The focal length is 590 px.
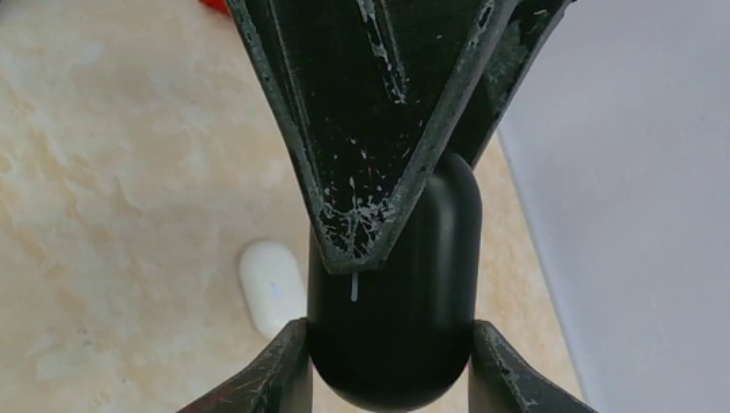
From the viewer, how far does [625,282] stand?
57.3 centimetres

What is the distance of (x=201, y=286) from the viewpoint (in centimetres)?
37.3

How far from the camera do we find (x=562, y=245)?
24.34 inches

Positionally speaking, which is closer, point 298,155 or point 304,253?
point 298,155

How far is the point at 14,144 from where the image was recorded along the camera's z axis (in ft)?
1.096

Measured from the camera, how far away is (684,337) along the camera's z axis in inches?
21.05

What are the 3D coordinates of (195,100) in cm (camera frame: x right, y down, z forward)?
(-11.3, -7.0, 41.2)

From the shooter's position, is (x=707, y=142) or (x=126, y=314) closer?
(x=126, y=314)

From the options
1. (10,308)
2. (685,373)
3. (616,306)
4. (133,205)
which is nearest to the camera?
(10,308)

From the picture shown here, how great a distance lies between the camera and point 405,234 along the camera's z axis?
0.412ft

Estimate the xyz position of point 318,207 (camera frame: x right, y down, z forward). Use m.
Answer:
(-0.009, 0.000, 0.119)

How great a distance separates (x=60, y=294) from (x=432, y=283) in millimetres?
267

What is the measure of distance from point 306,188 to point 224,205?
292mm

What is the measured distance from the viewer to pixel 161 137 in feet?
1.275

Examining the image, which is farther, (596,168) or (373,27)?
(596,168)

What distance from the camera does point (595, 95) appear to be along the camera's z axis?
573 millimetres

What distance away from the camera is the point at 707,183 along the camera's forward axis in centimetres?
50.6

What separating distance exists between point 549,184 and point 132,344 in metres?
0.449

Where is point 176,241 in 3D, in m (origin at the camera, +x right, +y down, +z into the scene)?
(-0.116, 0.022, 0.372)

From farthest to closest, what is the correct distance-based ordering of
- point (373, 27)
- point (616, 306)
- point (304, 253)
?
point (616, 306) > point (304, 253) > point (373, 27)

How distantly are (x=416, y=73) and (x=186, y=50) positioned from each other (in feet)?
1.143

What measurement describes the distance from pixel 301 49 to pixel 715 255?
20.52 inches

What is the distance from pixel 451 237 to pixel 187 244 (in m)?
0.281
